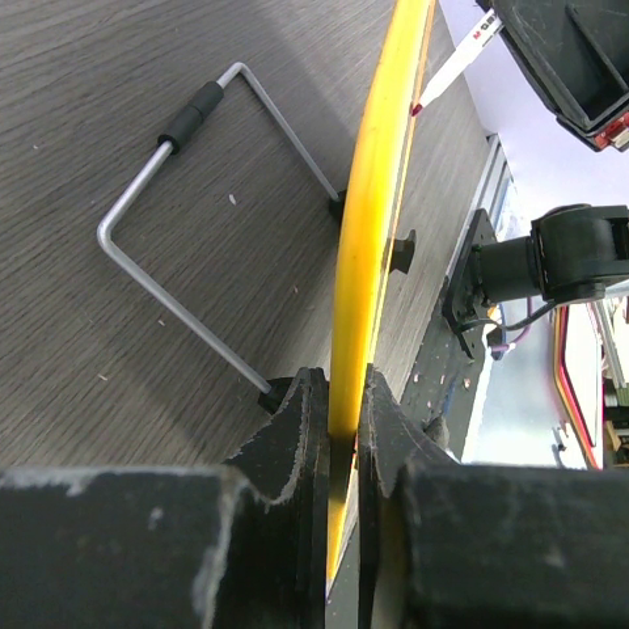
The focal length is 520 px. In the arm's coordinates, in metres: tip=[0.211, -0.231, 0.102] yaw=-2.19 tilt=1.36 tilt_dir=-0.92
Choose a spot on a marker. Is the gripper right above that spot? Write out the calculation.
Marker: pixel (471, 46)
Going straight down, the gripper lands at: (146, 408)
Gap right in the image ≈ 0.075 m
Gap up in the image ≈ 0.174 m
Image right, in the arm's axes = (cos(yaw), sin(yaw)) = (cos(-2.19), sin(-2.19)) = (-0.580, -0.814)
Image up, in the arm's axes = (-sin(yaw), cos(yaw)) = (0.814, -0.580)
Move = gap right × image right + gap up × image up = 0.075 × (-0.580, -0.814) + 0.174 × (0.814, -0.580) = (0.098, -0.162) m
New position = tip + move = (0.211, -0.231) + (0.098, -0.162) = (0.309, -0.393) m
Length of the move = √(0.098² + (-0.162)²) = 0.189 m
Lined up (within 0.02 m)? 0.189 ≥ 0.02, so no
